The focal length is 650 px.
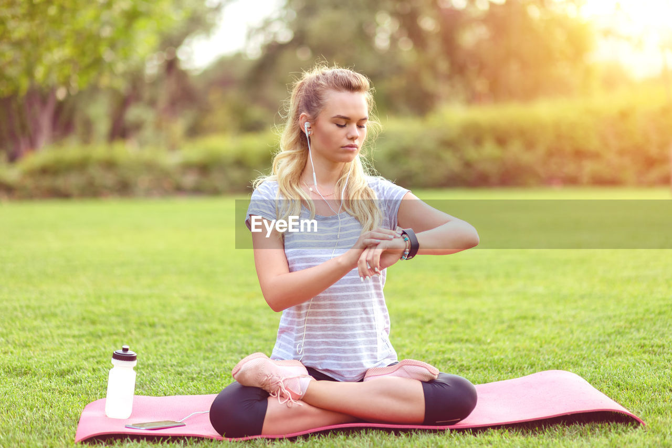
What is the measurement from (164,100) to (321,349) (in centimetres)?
3413

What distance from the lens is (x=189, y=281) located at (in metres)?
6.32

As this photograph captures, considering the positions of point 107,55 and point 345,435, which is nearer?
point 345,435

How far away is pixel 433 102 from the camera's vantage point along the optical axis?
2955 cm

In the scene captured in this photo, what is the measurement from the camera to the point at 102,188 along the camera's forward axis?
18203mm

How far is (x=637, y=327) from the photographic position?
409 centimetres

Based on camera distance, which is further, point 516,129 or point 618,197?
point 516,129

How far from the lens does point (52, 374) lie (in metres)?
3.41

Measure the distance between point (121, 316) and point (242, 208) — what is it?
2.06 m

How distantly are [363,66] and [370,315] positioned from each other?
27142mm

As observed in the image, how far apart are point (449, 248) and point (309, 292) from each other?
552 millimetres

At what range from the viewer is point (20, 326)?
441cm

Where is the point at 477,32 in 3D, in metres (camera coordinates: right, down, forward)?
(6.04, -8.18, 27.83)

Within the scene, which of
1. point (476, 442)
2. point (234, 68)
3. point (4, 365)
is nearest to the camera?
point (476, 442)

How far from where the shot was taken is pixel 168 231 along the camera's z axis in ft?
34.3

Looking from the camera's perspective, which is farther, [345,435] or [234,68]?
[234,68]

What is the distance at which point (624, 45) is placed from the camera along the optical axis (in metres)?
23.3

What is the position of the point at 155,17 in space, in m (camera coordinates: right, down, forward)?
(-3.15, -3.61, 11.38)

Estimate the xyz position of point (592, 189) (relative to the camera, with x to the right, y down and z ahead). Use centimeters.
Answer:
(688, -93, 1747)

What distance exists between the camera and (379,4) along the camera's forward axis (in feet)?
94.3

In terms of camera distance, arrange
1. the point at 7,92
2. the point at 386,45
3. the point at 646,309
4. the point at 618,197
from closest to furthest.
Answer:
the point at 646,309, the point at 7,92, the point at 618,197, the point at 386,45

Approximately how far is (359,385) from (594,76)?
93.2 ft

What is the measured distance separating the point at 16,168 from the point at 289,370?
17827 mm
